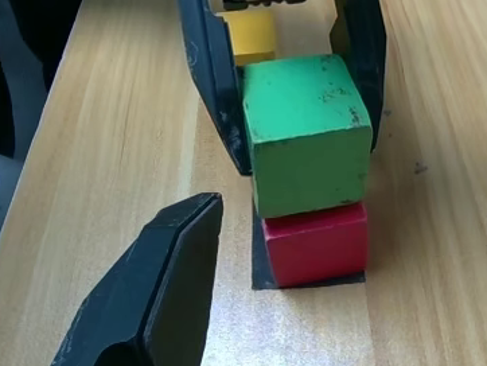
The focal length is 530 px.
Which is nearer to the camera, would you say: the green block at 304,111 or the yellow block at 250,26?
The green block, it seems.

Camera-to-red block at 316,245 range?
About 21.2 cm from the camera.

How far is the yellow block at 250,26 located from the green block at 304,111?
My estimate is 12.9 cm.

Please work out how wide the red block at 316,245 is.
Somewhere near 4.0 cm.

